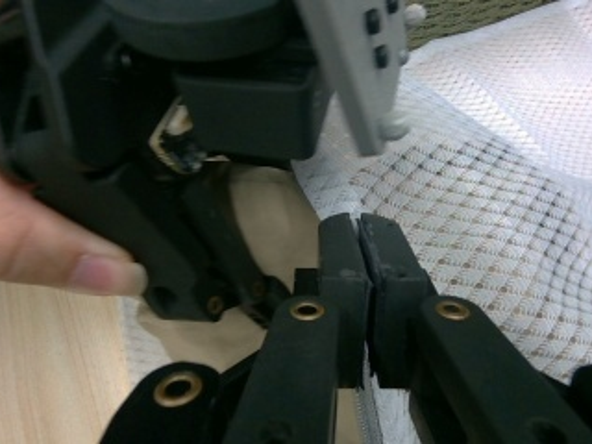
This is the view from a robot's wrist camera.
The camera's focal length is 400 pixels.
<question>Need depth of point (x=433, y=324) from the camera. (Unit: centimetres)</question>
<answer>8.2 cm</answer>
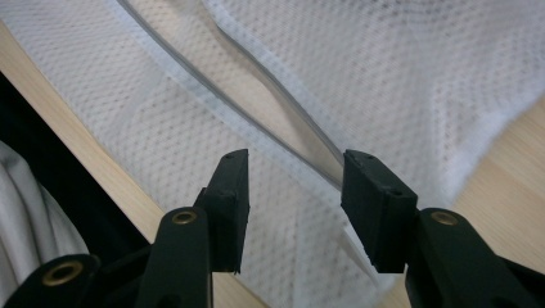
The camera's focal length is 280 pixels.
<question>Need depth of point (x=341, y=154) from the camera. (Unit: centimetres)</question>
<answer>18.4 cm</answer>
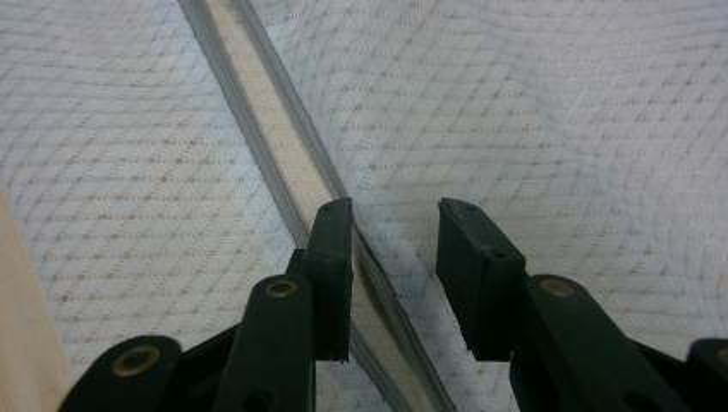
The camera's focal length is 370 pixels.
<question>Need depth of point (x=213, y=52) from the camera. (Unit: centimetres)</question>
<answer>12.8 cm</answer>
